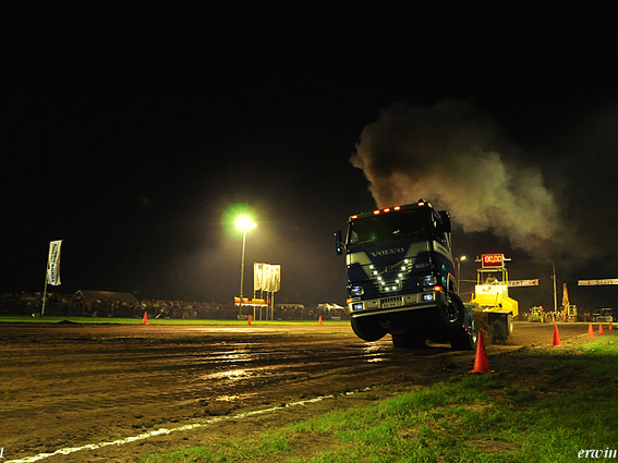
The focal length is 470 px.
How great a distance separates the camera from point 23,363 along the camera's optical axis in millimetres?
8296

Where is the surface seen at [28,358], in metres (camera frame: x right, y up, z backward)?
(-5.23, -2.39, -8.88)

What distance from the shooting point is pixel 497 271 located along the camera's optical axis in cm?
2378

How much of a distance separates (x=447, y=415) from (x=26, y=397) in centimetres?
482

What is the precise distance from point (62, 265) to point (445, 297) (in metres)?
72.0

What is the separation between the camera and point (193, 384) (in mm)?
6960

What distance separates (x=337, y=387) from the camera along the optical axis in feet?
23.0

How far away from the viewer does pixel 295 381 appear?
7450mm

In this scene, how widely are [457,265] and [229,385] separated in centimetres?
862

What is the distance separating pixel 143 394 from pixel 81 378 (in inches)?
63.6

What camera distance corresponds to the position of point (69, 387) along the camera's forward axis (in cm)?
631

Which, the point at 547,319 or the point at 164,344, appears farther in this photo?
the point at 547,319

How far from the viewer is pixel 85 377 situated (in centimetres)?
713

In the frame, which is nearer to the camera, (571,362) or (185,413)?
(185,413)

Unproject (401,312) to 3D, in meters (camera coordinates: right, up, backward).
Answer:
(2.28, -1.99, -11.49)

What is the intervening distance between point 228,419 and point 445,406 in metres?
2.41

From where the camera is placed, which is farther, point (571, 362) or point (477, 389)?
point (571, 362)

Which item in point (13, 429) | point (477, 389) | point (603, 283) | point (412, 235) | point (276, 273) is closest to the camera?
point (13, 429)

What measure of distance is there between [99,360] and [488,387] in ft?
23.3

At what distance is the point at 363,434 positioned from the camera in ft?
13.4

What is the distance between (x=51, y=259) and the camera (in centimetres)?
3010

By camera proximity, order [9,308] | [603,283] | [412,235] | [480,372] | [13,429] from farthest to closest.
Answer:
[603,283], [9,308], [412,235], [480,372], [13,429]

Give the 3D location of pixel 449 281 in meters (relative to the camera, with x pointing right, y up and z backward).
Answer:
(3.63, -1.30, -12.04)
